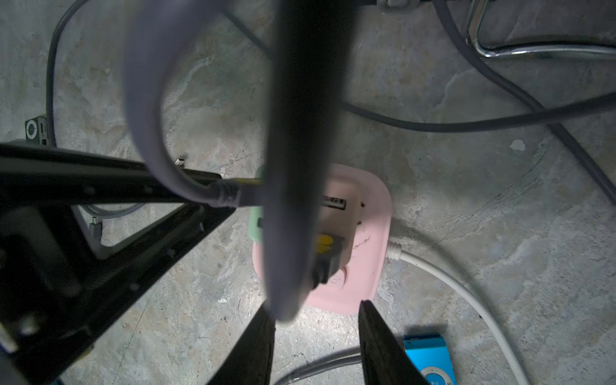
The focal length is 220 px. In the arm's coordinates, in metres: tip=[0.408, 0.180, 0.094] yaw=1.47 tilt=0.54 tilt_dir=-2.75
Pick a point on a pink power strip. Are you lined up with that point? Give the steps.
Pink power strip: at (351, 285)
Spot straight below the gripper: (336, 271)
Error right in the image ~ 0.009 m
Error up in the image ~ -0.010 m
Image right, in the arm's axes = (cos(yaw), sin(yaw)) = (cos(1.47), sin(1.47)) = (0.101, 0.995)
Image up, in the arm's axes = (-sin(yaw), cos(yaw)) = (-0.995, 0.101)
Move = error right * image right + error up * image up = 0.009 * (0.101, 0.995) + (-0.010) * (-0.995, 0.101) = (0.011, 0.008) m
Goal = tip + move = (0.408, 0.180) + (0.011, 0.008) = (0.419, 0.188) m
Distance to move = sqrt(0.011**2 + 0.008**2) = 0.014 m
Lined up (within 0.02 m)? 0.014 < 0.02, so yes
